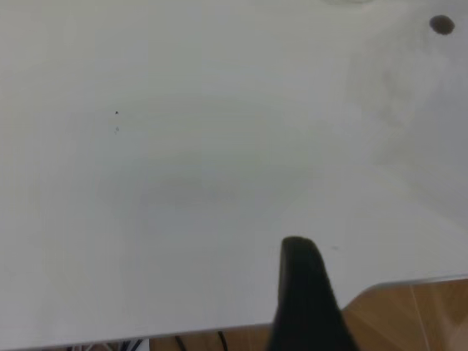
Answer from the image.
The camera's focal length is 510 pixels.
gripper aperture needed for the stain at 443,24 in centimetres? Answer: Probably around 2.5 centimetres.
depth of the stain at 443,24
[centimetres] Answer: Estimated at 57.8 centimetres.
